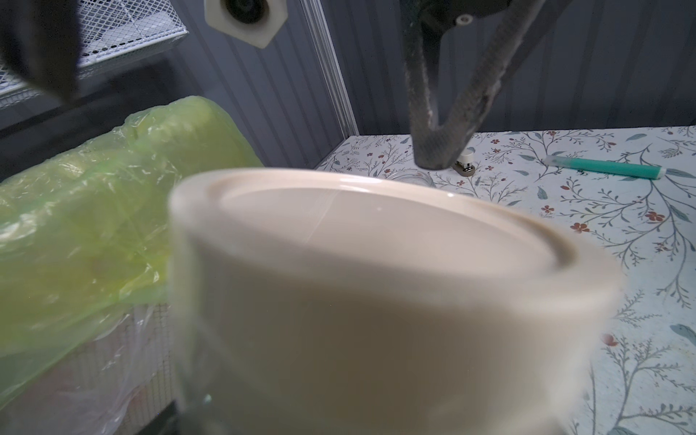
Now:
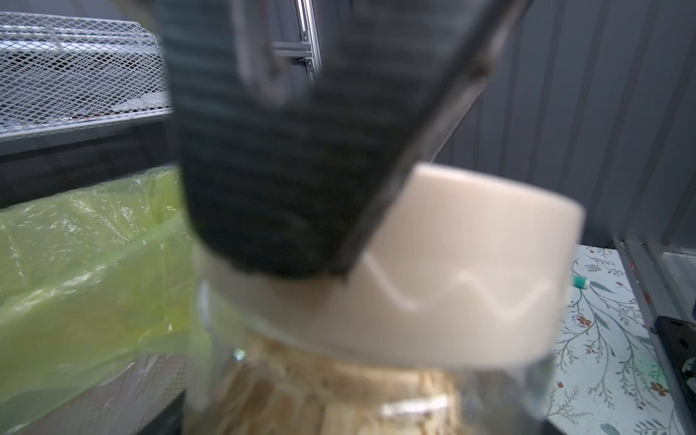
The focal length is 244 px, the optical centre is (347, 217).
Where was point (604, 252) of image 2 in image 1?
[687, 131]
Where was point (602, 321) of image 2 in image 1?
[680, 213]
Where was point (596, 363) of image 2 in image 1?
[669, 261]
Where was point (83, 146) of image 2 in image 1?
[69, 110]
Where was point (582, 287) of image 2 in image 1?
[654, 178]
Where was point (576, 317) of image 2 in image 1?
[644, 213]
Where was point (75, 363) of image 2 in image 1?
[53, 322]
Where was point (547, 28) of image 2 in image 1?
out of view
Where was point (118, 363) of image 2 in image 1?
[109, 317]
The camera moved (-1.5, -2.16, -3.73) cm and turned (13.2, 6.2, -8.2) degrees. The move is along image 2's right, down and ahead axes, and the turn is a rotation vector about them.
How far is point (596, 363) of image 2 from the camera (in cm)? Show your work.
Same point in image 1: (669, 261)
Lens distortion: small, but non-square pixels can throw off triangulation
Depth by eye ≈ 32.0 cm
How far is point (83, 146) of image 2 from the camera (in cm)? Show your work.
Same point in image 1: (69, 110)
Lens distortion: small, but non-square pixels can throw off triangulation
Depth by eye ≈ 38.6 cm
